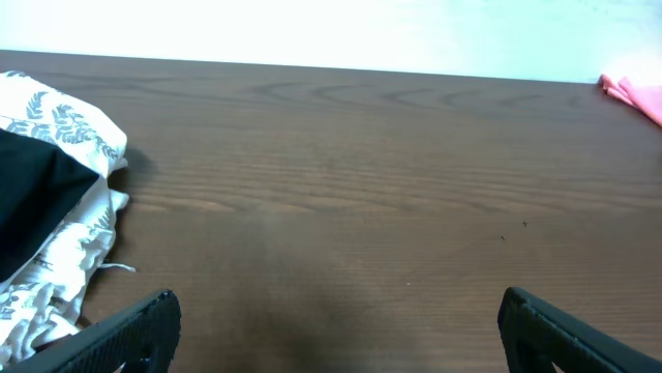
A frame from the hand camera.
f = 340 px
Quick one: lateral offset from the jaws to the folded black garment near (x=30, y=197)? Report lengths in millimeters. A rough figure will do. Number only. Positive means right.
-183
